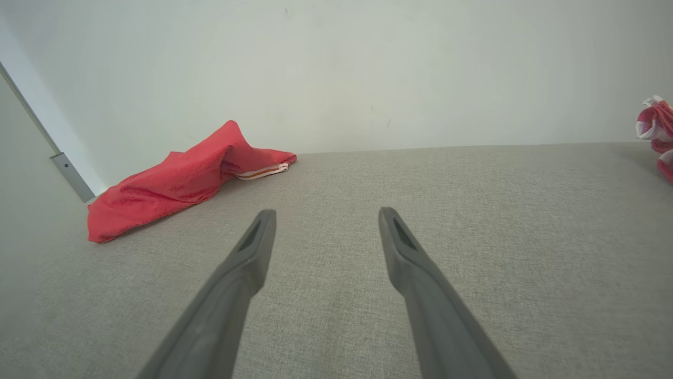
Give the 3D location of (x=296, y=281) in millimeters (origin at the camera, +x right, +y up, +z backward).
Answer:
(-35, -60, -212)

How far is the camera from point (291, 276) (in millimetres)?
217

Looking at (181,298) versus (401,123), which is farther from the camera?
(401,123)

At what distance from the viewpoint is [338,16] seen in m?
0.48

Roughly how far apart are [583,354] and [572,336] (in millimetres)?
11

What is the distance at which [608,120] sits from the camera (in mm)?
445

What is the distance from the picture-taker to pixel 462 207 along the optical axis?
25.2cm

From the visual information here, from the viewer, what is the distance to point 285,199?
0.32 metres

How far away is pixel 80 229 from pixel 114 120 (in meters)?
0.65

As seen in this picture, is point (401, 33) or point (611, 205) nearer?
point (611, 205)

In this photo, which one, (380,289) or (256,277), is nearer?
(256,277)

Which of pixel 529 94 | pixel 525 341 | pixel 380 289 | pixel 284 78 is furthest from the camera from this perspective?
pixel 284 78

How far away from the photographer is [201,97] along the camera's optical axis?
665mm

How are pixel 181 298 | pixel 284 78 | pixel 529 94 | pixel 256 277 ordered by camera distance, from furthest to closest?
pixel 284 78 > pixel 529 94 > pixel 181 298 > pixel 256 277

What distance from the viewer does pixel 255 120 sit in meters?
0.65

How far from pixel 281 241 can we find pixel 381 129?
41.5cm

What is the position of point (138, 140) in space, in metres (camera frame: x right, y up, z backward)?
(-0.656, 0.221, -0.818)

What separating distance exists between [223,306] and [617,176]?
389 millimetres

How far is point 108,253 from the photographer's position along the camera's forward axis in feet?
0.97

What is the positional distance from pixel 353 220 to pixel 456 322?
0.660 ft

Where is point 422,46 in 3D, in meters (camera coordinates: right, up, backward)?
(0.156, 0.301, -0.472)

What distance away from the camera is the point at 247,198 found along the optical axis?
0.34m

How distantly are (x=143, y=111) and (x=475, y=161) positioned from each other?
898 millimetres
